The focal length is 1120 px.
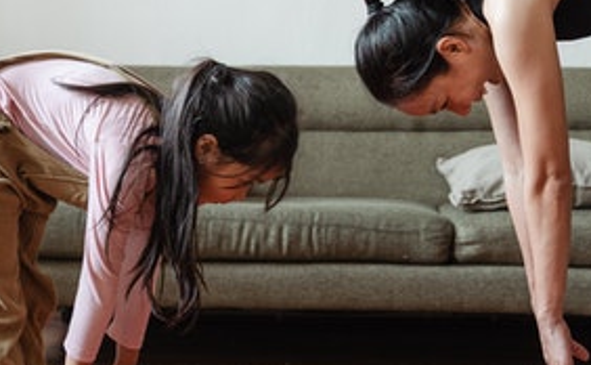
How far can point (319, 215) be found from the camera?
2.47 m

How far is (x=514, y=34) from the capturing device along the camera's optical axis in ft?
4.66

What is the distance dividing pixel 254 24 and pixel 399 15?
180 cm

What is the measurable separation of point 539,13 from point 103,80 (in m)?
0.61

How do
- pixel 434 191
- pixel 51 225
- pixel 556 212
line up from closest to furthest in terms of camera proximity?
1. pixel 556 212
2. pixel 51 225
3. pixel 434 191

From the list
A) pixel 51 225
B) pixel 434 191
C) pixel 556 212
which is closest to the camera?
pixel 556 212

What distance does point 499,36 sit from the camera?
4.71 feet

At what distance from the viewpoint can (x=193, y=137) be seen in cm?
149

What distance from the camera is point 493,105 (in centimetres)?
169

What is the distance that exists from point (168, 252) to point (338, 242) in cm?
95

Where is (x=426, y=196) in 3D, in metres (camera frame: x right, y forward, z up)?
(0.35, 2.95, -0.04)

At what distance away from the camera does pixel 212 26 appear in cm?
328

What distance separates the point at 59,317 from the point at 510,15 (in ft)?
6.22

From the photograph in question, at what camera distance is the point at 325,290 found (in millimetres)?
2476

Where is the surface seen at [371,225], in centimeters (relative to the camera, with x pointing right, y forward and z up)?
(17, 246, -9)

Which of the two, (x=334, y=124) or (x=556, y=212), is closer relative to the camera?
(x=556, y=212)

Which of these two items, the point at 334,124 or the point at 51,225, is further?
the point at 334,124

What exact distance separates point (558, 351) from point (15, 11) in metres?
2.25

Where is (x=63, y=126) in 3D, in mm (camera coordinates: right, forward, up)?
(-331, 1600, 80)

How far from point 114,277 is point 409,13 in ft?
1.76

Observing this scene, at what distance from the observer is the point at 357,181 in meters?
2.99

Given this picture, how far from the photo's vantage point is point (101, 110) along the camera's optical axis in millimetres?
1545

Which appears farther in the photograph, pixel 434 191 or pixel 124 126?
pixel 434 191
